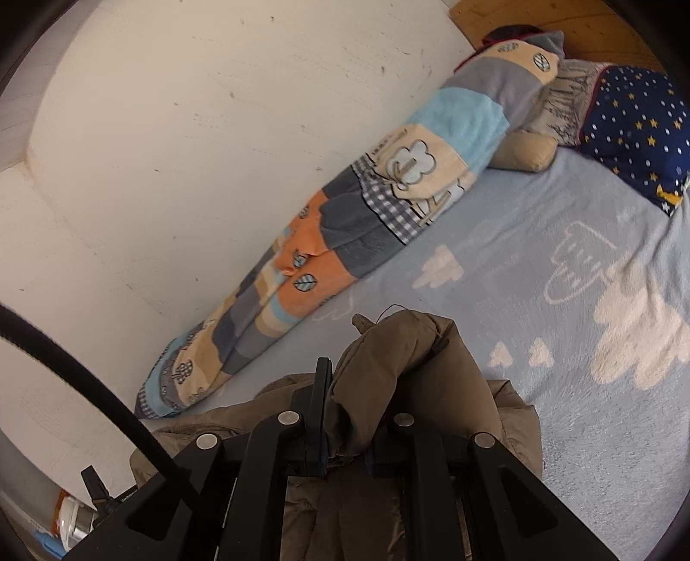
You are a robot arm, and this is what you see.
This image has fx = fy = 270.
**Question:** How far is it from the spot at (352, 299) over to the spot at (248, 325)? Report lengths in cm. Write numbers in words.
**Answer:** twenty-eight centimetres

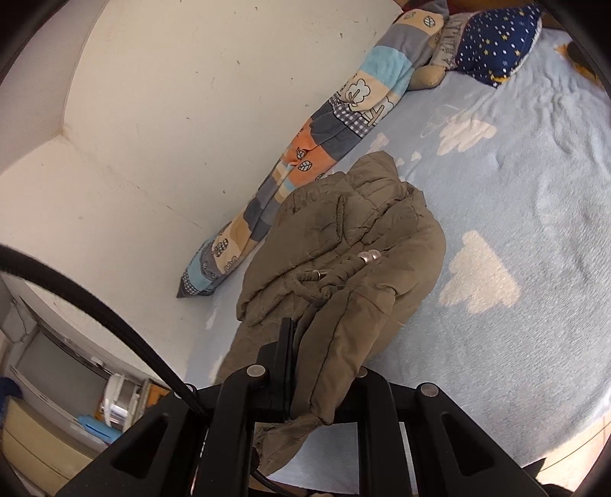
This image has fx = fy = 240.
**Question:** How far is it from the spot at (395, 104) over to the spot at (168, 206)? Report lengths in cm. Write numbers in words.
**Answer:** one hundred fifty centimetres

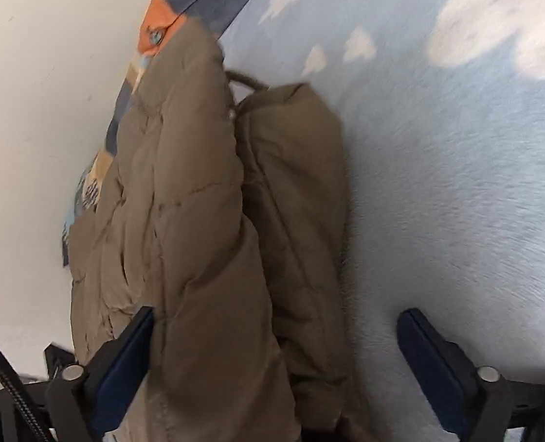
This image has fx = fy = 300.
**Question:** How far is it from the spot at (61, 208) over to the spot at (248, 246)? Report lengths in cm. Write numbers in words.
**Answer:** one hundred thirty-five centimetres

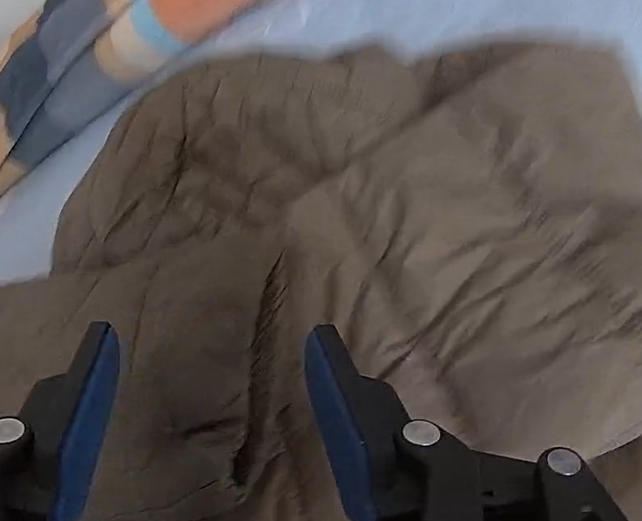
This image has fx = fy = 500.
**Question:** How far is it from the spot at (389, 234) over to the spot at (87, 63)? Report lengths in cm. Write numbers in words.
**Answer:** forty-seven centimetres

